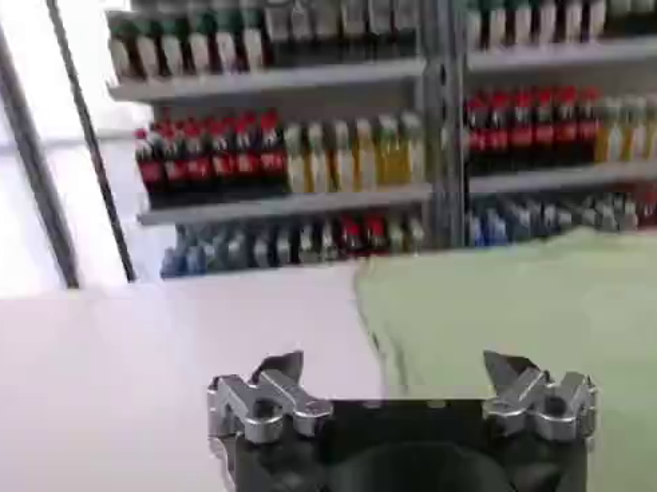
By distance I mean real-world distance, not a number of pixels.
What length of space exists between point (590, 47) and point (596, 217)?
1.694 ft

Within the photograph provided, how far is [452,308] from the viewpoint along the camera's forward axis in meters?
0.51

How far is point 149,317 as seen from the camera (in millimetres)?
574

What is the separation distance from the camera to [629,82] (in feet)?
5.04

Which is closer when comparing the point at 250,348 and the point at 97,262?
the point at 250,348

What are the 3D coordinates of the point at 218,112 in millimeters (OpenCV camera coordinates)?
(-377, -462, 1579)

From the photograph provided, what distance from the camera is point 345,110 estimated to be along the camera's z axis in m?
1.56

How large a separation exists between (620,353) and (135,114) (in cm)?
175.1

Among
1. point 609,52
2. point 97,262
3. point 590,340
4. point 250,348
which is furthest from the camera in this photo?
point 97,262

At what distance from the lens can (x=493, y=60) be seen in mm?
1223

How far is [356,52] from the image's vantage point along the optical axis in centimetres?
127.3

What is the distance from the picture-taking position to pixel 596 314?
0.45m

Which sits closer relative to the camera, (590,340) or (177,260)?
(590,340)

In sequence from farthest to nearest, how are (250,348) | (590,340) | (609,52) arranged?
(609,52) → (250,348) → (590,340)

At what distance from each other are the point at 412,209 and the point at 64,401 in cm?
123.9

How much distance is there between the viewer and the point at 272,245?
147.0cm

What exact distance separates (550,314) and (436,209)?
902mm

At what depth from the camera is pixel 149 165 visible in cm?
133.3

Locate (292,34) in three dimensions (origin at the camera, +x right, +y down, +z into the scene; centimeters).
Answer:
(-9.8, -59.2, 125.1)

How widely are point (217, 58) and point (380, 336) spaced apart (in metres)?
1.09

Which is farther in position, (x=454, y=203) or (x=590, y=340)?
(x=454, y=203)

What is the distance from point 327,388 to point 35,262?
6.987ft

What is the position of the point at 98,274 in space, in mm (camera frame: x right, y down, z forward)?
(-1041, 132, 2105)
